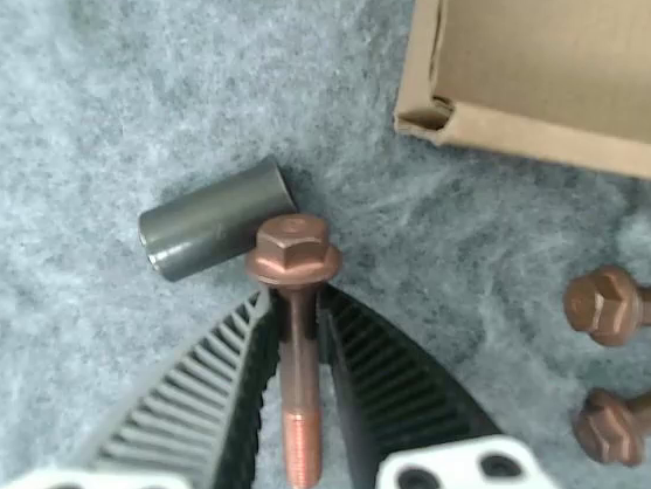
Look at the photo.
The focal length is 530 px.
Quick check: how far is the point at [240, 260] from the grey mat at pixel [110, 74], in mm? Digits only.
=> 53
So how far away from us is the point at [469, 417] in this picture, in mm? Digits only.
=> 84
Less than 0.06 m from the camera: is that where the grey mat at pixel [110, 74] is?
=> no
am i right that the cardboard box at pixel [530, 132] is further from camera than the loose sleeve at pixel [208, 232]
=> no
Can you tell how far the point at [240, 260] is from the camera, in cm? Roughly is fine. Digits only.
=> 13
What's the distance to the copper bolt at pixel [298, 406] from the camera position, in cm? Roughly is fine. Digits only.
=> 12
